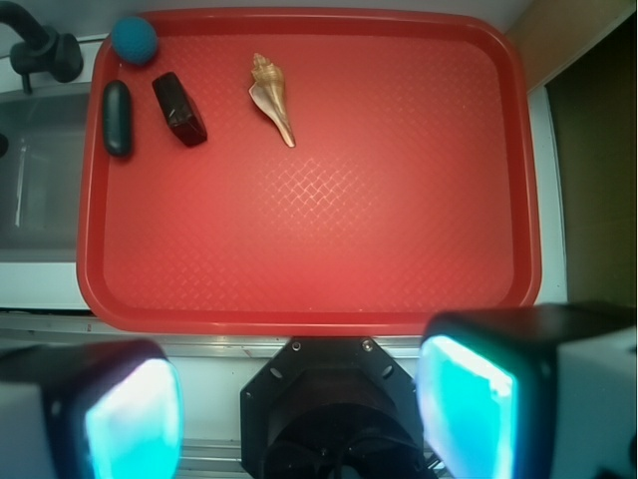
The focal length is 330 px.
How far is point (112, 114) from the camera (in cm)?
27.7
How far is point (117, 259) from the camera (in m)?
0.287
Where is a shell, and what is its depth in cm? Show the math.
Pixel: (272, 99)
Edge pixels: (255, 103), (283, 98)
Apparent size = √((283 − 255)² + (103 − 98)²) = 28 px
Actual size ≈ 2.6 cm
Depth = focal length × actual size ÷ apparent size = 330 × 2.6 ÷ 28 = 30.6 cm
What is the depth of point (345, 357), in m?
0.263
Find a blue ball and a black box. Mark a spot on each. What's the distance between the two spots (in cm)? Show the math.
Blue ball: pixel (135, 39), depth ≈ 27.5 cm
Black box: pixel (178, 109), depth ≈ 25.8 cm
Difference across the image ≈ 8.8 cm
Depth difference = 27.5 − 25.8 = 1.7 cm
Straight-line distance = √(difference across the image² + depth difference²) = √(8.8² + 1.7²) = 9.0 cm
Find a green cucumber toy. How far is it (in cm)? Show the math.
Pixel: (118, 118)
Edge pixels: (102, 119), (130, 118)
Apparent size = √((130 − 102)² + (119 − 118)²) = 28 px
Actual size ≈ 2.3 cm
Depth = focal length × actual size ÷ apparent size = 330 × 2.3 ÷ 28 = 27.1 cm
